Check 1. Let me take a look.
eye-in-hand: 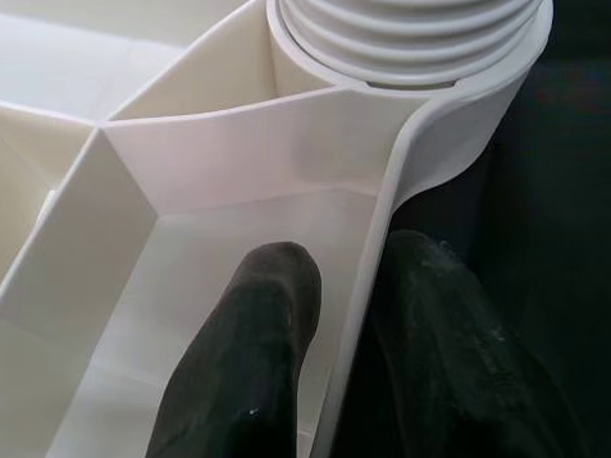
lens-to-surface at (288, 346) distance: 6.6 centimeters
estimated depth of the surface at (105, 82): 16.9 centimeters
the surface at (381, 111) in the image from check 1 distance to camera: 10.1 centimeters
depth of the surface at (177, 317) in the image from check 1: 12.8 centimeters
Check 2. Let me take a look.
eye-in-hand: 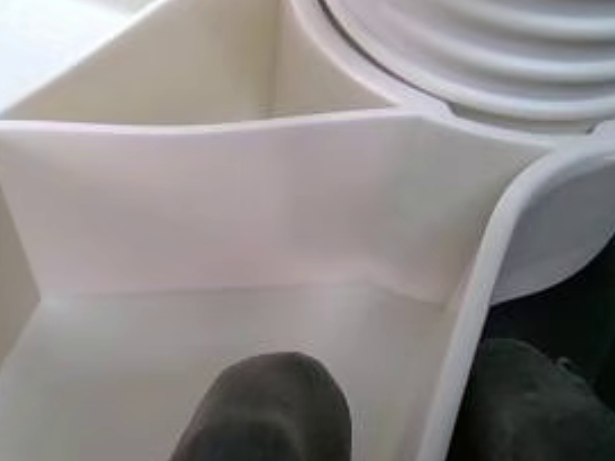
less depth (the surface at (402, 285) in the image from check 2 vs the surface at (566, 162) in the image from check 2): the surface at (566, 162) in the image from check 2
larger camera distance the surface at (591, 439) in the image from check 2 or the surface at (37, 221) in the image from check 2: the surface at (37, 221) in the image from check 2
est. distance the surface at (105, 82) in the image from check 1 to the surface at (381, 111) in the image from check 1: 10.8 centimeters
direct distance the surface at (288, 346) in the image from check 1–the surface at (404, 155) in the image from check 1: 4.0 centimeters
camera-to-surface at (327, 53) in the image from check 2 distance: 11.0 centimeters
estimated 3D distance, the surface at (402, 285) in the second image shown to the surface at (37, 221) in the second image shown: 5.2 centimeters
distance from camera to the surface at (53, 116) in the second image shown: 13.1 centimeters
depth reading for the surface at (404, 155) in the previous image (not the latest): 8.8 centimeters
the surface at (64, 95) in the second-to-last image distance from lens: 16.8 centimeters
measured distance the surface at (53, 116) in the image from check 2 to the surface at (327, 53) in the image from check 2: 4.3 centimeters
